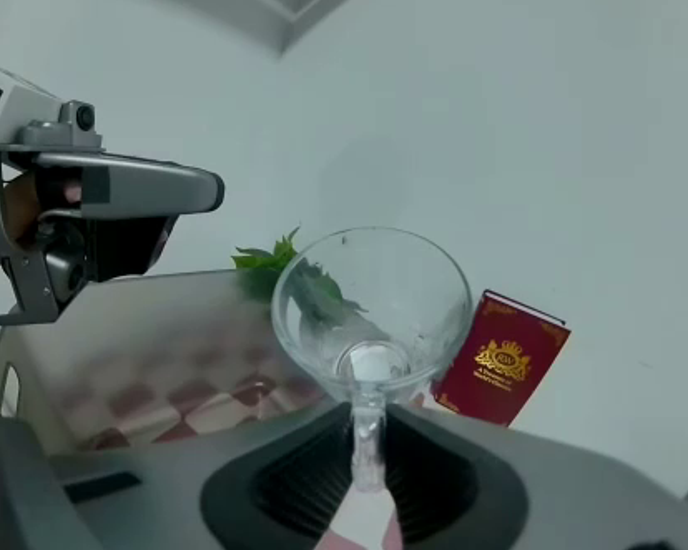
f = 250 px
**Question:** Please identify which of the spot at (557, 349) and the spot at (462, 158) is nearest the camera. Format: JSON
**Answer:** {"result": "spot at (557, 349)"}

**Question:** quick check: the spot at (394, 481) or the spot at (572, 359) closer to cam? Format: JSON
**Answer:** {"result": "spot at (394, 481)"}

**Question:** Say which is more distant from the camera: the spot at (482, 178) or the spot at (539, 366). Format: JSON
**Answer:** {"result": "spot at (482, 178)"}

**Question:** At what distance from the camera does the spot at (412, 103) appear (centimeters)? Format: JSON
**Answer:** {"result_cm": 53.7}

